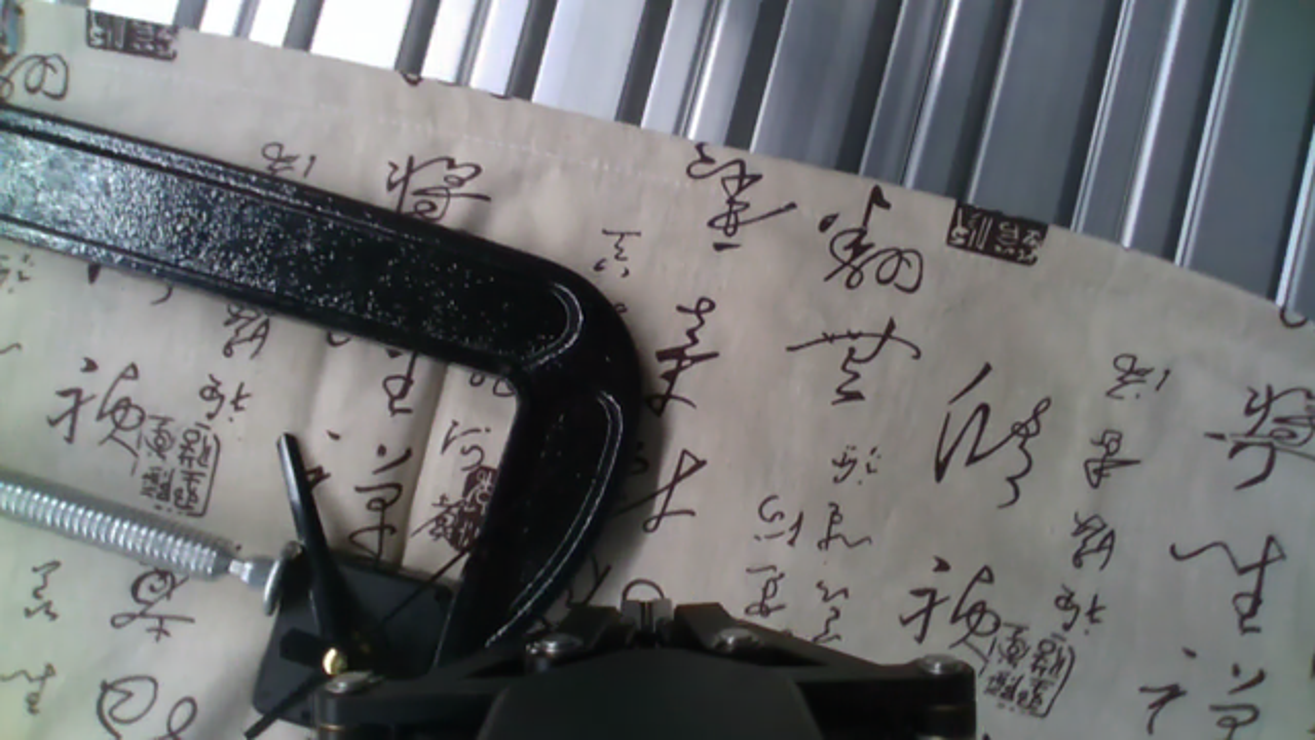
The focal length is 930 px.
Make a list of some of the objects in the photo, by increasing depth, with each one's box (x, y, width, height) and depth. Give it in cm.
1. black metal C-clamp: [0, 109, 639, 610], 31.1 cm
2. corrugated metal panel: [92, 0, 1223, 314], 33.1 cm

